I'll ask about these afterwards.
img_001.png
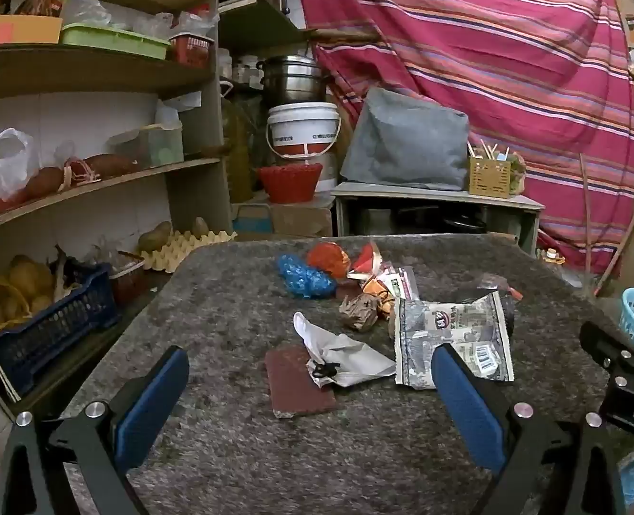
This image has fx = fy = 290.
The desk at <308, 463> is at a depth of 18.5 cm.
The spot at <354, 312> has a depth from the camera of 33.5 cm.
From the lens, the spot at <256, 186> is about 128.5 cm away.
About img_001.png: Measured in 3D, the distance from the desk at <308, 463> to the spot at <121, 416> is 17.4 cm.
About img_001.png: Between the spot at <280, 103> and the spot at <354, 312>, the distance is 104.9 cm.
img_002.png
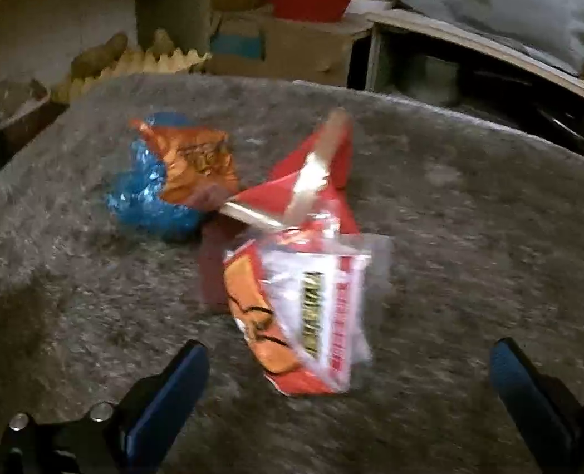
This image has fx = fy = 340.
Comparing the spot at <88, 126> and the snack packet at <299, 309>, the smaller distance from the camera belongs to the snack packet at <299, 309>.
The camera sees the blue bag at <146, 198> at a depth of 18.3 cm.
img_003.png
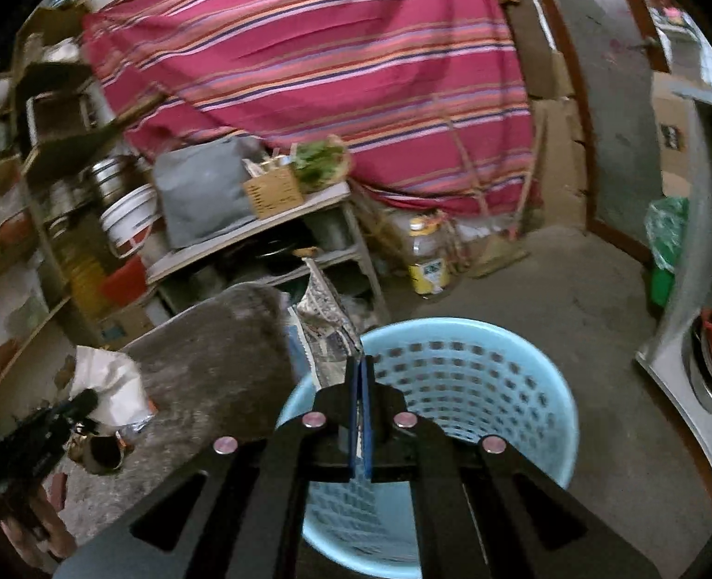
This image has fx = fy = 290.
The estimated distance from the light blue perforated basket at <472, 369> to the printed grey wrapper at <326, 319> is 22.3 cm.
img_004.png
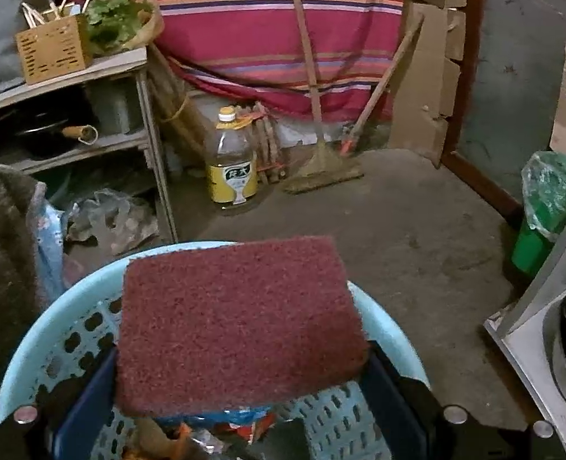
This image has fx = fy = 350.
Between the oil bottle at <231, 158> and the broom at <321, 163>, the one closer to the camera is the oil bottle.
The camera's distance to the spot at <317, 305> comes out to 11.6 cm.
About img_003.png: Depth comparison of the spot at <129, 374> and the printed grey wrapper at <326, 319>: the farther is the spot at <129, 374>.
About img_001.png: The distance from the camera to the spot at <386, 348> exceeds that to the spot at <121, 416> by 25.3 cm.
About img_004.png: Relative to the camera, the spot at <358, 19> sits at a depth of 111.2 cm.
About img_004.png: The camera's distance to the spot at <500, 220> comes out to 118.2 cm.
